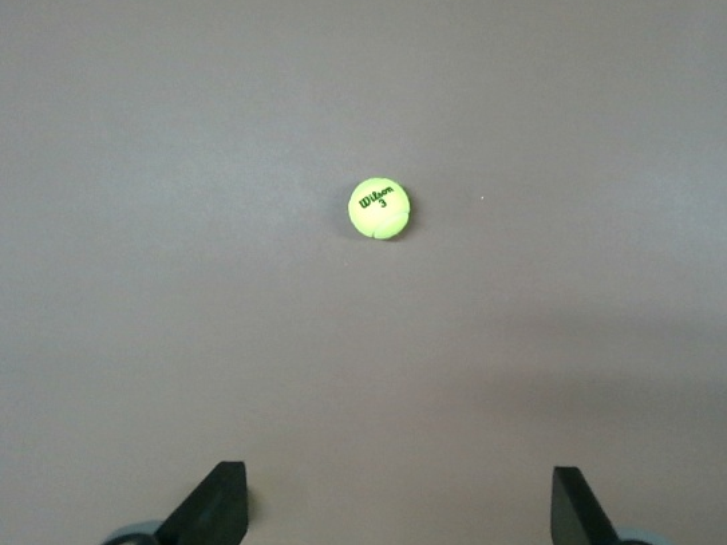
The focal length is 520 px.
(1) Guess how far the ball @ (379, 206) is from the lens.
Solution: Close to 56.9 centimeters.
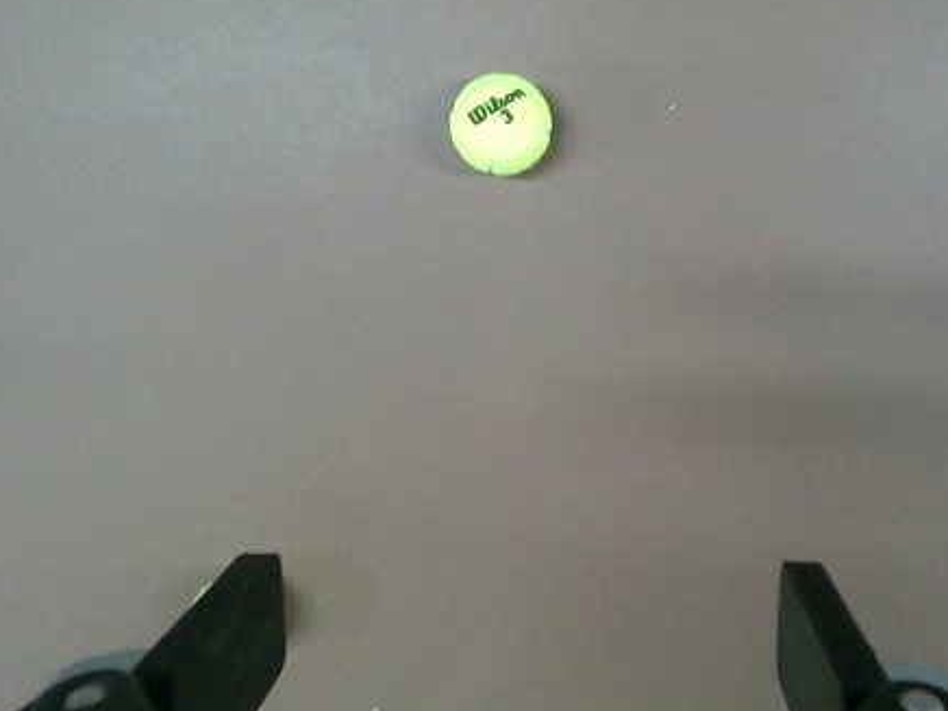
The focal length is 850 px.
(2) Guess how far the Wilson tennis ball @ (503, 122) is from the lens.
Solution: Close to 55.4 centimeters.
